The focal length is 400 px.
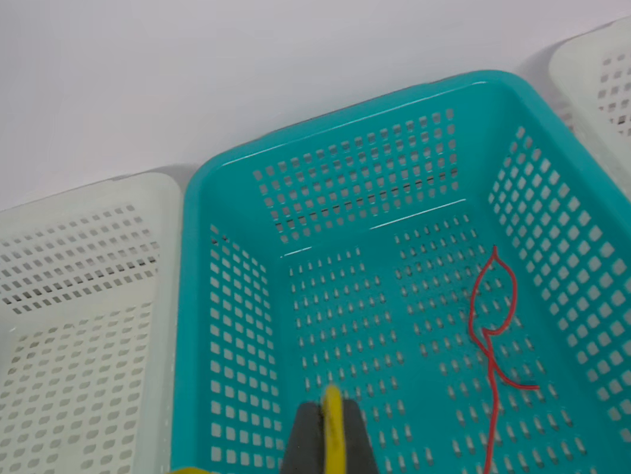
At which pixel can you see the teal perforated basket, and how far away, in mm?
(377, 103), 302 mm

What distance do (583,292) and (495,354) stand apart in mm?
73

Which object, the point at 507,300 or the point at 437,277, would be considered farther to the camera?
the point at 437,277

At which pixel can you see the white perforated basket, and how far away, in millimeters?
(38, 212), 336 millimeters

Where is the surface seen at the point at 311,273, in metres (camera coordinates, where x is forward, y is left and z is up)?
(0.358, 0.003, -0.028)

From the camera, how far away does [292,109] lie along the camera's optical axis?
0.32 m

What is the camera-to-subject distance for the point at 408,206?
0.35 metres

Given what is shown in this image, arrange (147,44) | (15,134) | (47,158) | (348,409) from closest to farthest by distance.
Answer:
(348,409) → (147,44) → (15,134) → (47,158)

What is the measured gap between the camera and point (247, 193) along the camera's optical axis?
0.33m

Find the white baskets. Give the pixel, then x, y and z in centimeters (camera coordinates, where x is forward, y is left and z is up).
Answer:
[38,342], at (39.1, 25.8, -8.9)

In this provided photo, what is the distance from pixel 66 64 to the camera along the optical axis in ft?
0.86

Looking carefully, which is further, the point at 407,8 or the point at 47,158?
the point at 47,158

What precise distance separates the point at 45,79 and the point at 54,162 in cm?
7.4

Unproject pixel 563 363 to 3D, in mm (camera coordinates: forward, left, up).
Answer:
(274, -166, -78)

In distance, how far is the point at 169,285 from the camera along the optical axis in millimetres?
263

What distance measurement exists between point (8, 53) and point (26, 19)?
29 mm

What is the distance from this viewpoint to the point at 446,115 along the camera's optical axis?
304 mm

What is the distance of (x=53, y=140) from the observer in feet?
1.01

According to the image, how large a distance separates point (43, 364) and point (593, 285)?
43.8 centimetres

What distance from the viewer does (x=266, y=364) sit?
0.988 ft
